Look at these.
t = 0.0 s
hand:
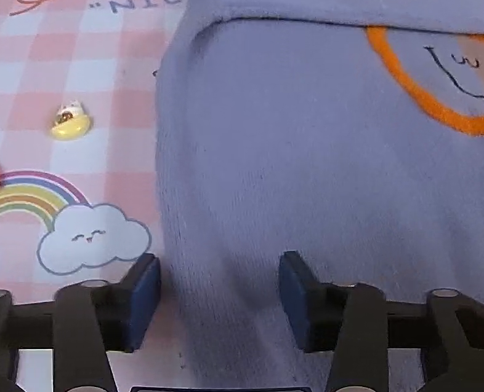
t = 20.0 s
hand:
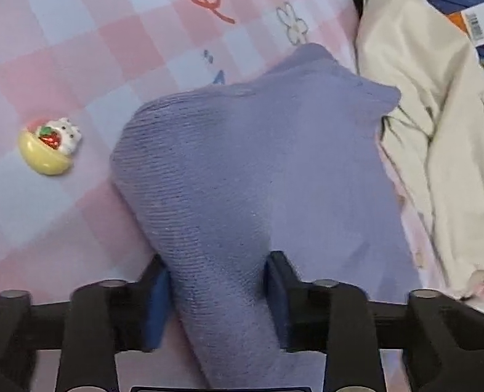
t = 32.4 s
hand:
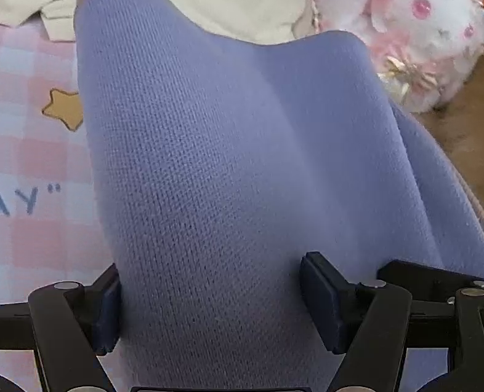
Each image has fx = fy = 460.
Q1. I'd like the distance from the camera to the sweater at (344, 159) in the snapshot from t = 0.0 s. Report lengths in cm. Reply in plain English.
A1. Relative to the camera, the sweater at (344, 159) in the snapshot from t = 0.0 s sits at a depth of 20.8 centimeters.

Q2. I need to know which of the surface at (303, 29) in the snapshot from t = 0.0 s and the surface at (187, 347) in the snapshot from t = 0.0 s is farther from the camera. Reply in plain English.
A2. Of the surface at (303, 29) in the snapshot from t = 0.0 s and the surface at (187, 347) in the snapshot from t = 0.0 s, the more distant from the viewpoint is the surface at (303, 29) in the snapshot from t = 0.0 s.

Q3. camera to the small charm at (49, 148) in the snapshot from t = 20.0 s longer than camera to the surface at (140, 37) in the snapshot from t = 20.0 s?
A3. Nope.

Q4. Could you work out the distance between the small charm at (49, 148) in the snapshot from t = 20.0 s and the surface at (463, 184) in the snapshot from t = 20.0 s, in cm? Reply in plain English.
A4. Measured point to point, the small charm at (49, 148) in the snapshot from t = 20.0 s and the surface at (463, 184) in the snapshot from t = 20.0 s are 41.9 centimeters apart.

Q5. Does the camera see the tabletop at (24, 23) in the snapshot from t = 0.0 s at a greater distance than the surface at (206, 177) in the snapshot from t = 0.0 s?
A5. Yep.

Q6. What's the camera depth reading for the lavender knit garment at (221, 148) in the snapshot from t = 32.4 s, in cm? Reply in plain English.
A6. The depth of the lavender knit garment at (221, 148) in the snapshot from t = 32.4 s is 14.4 centimeters.

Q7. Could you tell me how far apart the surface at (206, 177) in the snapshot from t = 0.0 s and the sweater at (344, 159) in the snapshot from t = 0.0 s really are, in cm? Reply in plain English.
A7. From the surface at (206, 177) in the snapshot from t = 0.0 s to the sweater at (344, 159) in the snapshot from t = 0.0 s it is 6.4 centimeters.

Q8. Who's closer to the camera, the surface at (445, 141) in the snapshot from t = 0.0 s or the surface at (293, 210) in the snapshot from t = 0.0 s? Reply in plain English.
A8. Comparing how far the surface at (445, 141) in the snapshot from t = 0.0 s and the surface at (293, 210) in the snapshot from t = 0.0 s are from the camera, the nearer is the surface at (293, 210) in the snapshot from t = 0.0 s.

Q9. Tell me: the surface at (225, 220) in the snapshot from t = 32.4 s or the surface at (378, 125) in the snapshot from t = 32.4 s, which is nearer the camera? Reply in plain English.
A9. Of the surface at (225, 220) in the snapshot from t = 32.4 s and the surface at (378, 125) in the snapshot from t = 32.4 s, the one in front from the camera's view is the surface at (225, 220) in the snapshot from t = 32.4 s.

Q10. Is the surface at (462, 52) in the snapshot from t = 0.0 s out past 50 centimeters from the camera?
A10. Nope.

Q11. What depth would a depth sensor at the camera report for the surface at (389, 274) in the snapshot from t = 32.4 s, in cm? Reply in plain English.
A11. Along the camera's viewing axis, the surface at (389, 274) in the snapshot from t = 32.4 s is 18.3 centimeters out.

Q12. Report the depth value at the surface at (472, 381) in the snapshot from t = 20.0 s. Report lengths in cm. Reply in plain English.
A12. The surface at (472, 381) in the snapshot from t = 20.0 s has a depth from the camera of 6.3 centimeters.

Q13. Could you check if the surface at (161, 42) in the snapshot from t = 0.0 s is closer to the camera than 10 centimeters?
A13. Nope.

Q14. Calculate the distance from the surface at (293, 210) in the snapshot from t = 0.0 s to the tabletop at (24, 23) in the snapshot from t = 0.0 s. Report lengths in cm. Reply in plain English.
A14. From the surface at (293, 210) in the snapshot from t = 0.0 s to the tabletop at (24, 23) in the snapshot from t = 0.0 s it is 20.1 centimeters.

